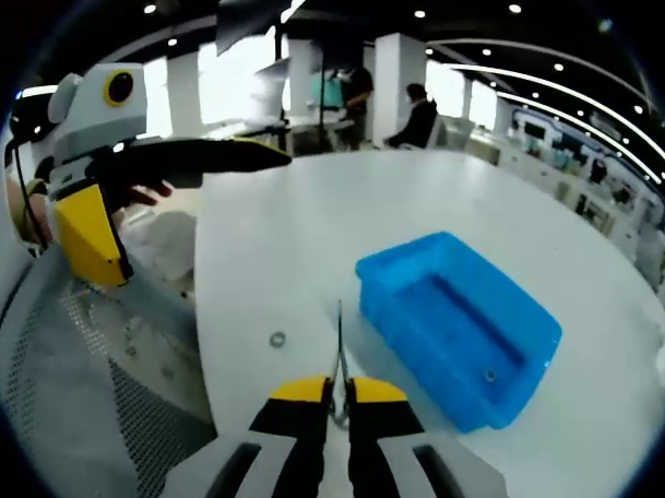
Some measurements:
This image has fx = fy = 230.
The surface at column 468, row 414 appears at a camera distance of 102 mm.
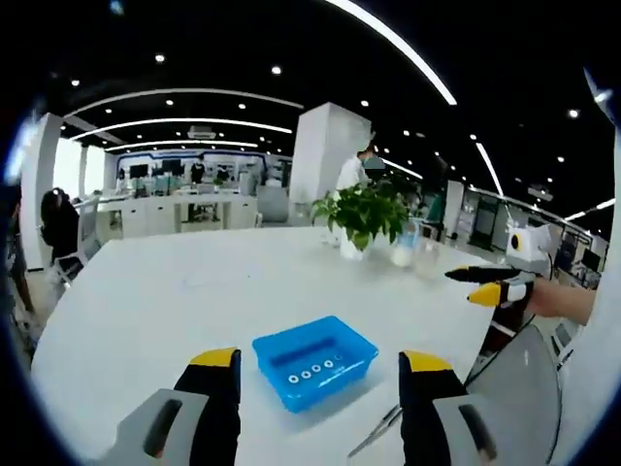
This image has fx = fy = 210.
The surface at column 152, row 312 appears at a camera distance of 330 mm.
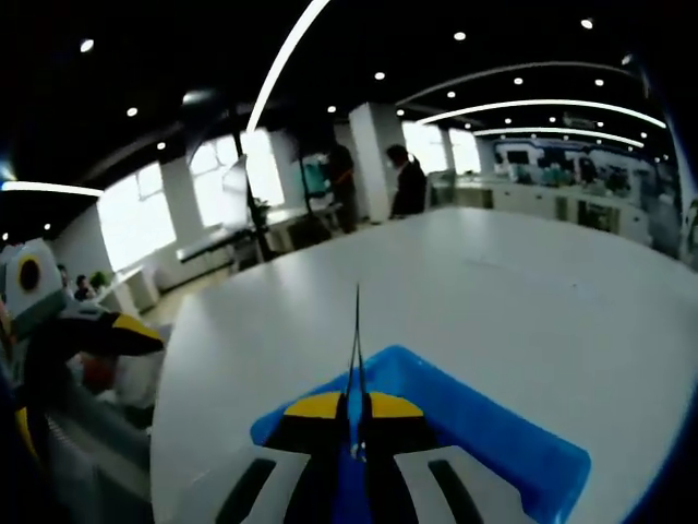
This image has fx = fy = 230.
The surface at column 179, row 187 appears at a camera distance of 2707 mm.
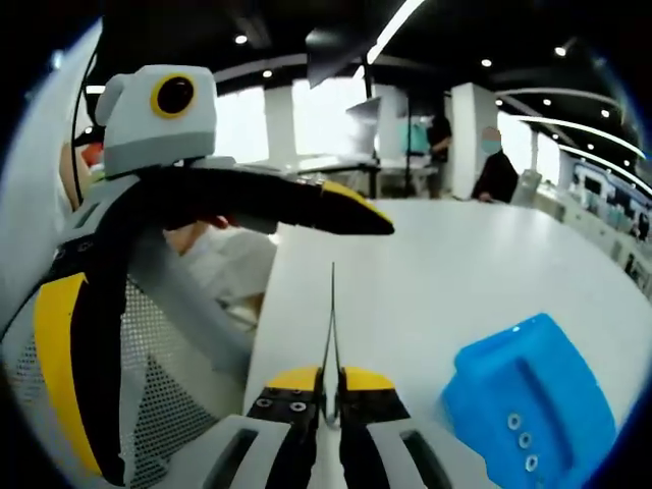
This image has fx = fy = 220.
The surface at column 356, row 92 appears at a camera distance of 2885 mm.
